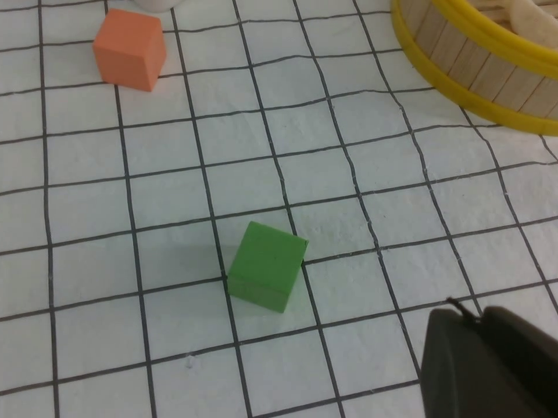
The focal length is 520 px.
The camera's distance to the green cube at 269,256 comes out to 28 centimetres.
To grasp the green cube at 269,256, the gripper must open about 3 centimetres.
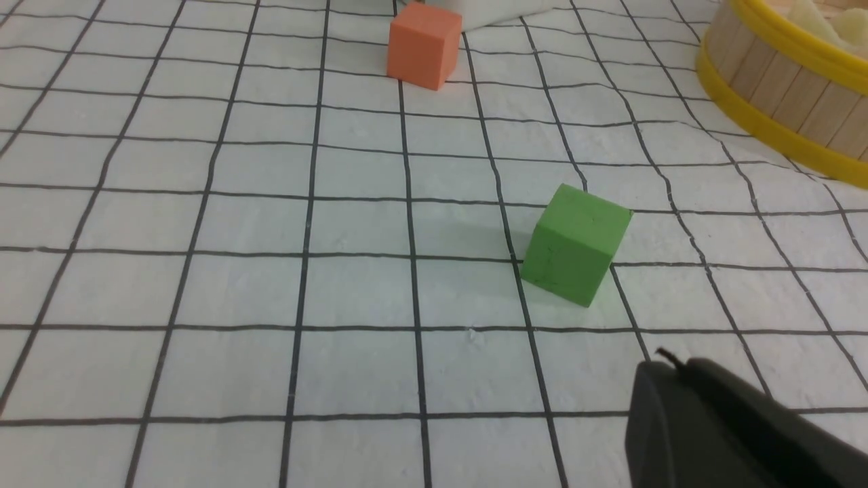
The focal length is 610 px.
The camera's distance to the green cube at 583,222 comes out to 26 centimetres.
